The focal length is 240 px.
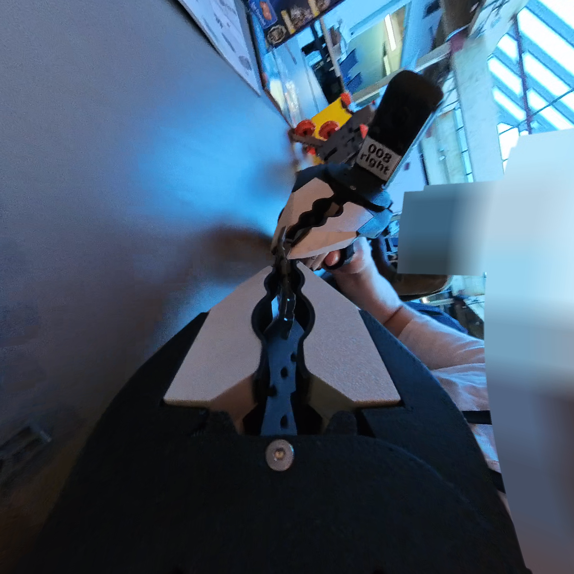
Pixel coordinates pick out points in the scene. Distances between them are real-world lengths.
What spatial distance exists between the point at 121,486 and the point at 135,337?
75mm

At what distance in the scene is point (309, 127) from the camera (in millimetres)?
430

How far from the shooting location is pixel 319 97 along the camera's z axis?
91.6cm

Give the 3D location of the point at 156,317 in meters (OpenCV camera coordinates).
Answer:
(-0.065, 0.015, 0.120)

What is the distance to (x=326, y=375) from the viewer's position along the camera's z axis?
70mm

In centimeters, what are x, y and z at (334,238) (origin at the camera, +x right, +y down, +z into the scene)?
(3.5, -3.5, 17.7)

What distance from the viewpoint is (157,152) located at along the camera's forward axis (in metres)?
0.14

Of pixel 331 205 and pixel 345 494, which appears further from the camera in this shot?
pixel 331 205

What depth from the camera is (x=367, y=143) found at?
231 mm

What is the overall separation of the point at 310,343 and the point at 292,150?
1.381ft

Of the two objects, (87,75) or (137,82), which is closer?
(87,75)

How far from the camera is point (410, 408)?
0.06m

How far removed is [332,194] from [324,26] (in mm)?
2855

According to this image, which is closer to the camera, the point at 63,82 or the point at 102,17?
the point at 63,82

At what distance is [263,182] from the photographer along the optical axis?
276 millimetres

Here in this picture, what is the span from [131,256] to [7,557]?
4.01 inches

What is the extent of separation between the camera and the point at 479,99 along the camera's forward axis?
483.1cm
